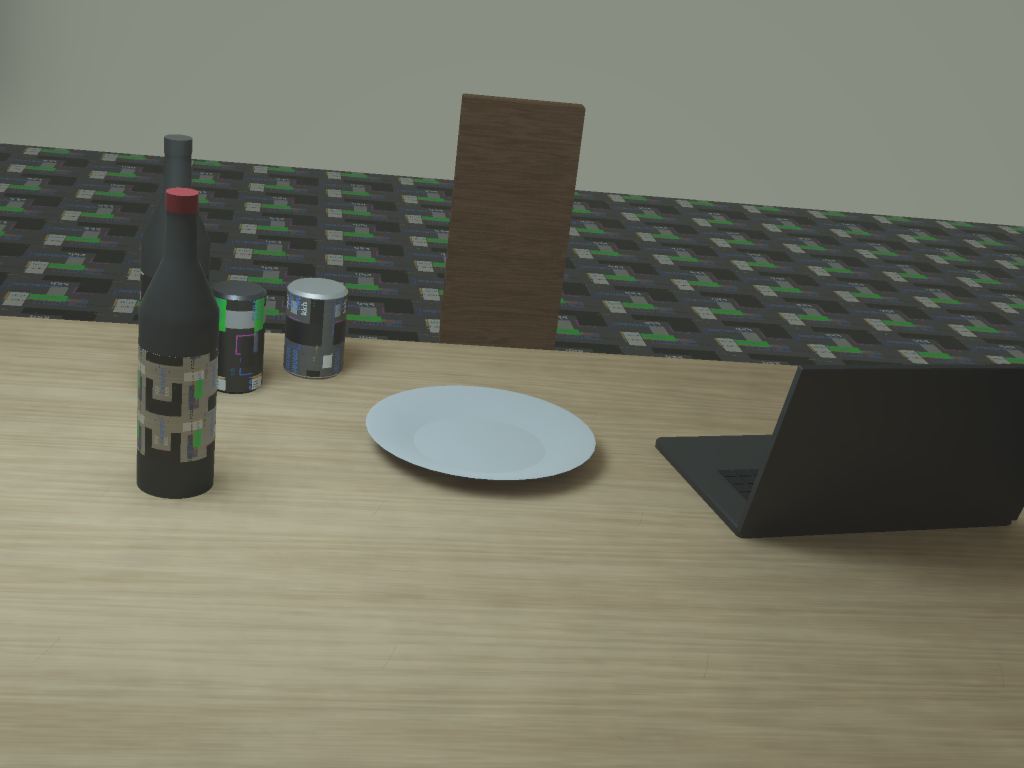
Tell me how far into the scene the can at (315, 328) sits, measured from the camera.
1.66 m
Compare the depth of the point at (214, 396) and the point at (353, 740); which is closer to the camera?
the point at (353, 740)
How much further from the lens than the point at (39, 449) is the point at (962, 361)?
3.14 m
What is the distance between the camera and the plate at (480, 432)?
1.58 m
